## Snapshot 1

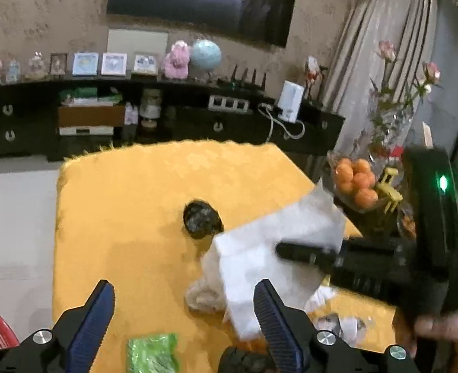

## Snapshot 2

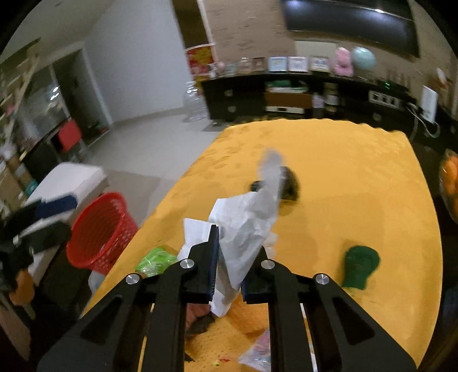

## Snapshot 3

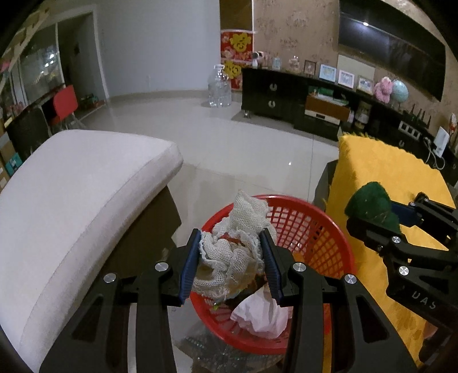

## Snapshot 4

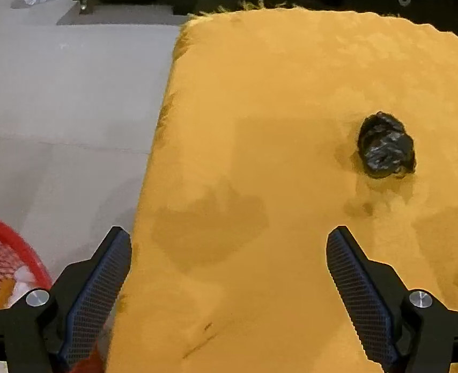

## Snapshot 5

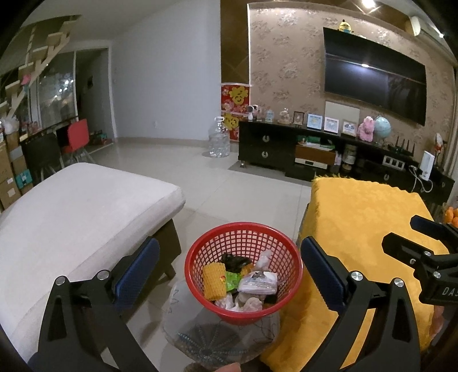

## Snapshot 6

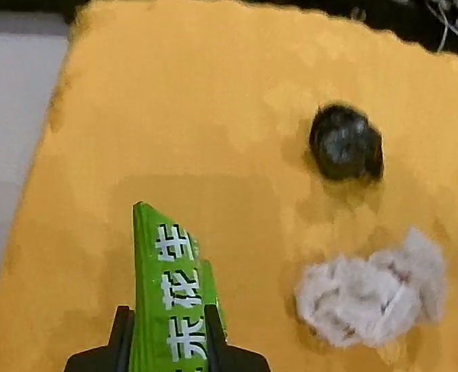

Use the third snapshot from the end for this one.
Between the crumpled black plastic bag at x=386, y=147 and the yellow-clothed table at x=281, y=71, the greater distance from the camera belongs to the yellow-clothed table.
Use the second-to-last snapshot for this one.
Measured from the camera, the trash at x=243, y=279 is 0.30m away.
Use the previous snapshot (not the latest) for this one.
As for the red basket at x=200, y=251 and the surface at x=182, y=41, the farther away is the surface at x=182, y=41.
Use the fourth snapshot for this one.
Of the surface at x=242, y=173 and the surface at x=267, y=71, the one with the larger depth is the surface at x=267, y=71.
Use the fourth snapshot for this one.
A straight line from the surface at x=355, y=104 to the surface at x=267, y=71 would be 0.10m long.
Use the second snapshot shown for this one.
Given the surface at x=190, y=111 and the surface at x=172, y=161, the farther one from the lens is the surface at x=190, y=111.
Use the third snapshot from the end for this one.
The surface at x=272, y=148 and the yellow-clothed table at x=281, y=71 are 0.12m apart.
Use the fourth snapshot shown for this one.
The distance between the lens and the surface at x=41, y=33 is 1.09m.
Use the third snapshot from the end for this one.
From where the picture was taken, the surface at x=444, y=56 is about 0.43m away.
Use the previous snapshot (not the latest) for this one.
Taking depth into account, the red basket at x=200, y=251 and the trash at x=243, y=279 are 0.10m apart.
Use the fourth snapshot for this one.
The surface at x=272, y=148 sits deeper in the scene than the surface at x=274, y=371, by 0.10m.
